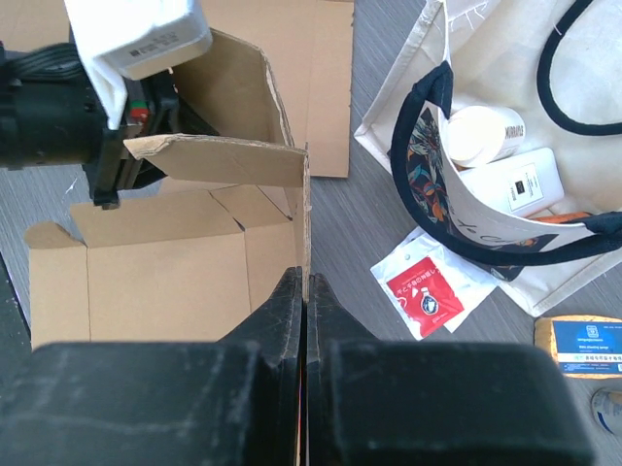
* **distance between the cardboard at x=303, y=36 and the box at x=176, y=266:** 16 in.
